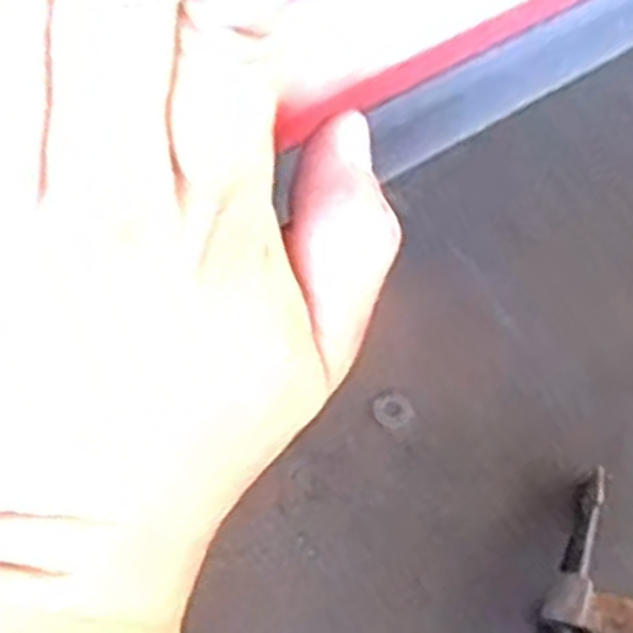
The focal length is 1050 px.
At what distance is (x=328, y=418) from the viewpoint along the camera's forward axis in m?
0.66

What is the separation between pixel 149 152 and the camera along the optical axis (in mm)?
196

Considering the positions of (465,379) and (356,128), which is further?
(465,379)

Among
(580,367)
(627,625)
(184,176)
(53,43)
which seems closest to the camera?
(53,43)

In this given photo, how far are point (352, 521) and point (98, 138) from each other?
1.558ft

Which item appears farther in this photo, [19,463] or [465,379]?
[465,379]

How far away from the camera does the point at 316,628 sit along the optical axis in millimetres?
601

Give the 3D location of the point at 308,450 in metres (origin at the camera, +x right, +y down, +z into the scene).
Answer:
(-0.005, 0.084, 0.654)

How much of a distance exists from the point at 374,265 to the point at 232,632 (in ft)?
1.36

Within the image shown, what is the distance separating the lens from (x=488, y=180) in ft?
2.42

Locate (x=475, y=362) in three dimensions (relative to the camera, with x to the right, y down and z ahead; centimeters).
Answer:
(10.3, 3.0, 67.6)

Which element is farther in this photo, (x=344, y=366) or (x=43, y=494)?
(x=344, y=366)

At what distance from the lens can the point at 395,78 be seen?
265 millimetres

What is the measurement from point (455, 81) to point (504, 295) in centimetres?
42.9

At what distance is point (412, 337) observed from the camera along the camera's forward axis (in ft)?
2.26

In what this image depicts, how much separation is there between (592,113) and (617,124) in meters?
0.02

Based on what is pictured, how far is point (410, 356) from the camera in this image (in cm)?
68.2

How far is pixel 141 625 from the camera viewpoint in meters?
0.22

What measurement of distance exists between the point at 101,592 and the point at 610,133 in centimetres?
62.4

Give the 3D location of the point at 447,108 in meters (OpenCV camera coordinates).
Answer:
(0.035, -0.055, 0.284)

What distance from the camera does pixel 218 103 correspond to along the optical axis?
0.20 metres

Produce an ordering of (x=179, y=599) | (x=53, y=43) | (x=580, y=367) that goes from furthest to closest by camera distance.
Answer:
(x=580, y=367)
(x=179, y=599)
(x=53, y=43)

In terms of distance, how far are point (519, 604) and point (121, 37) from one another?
493 mm
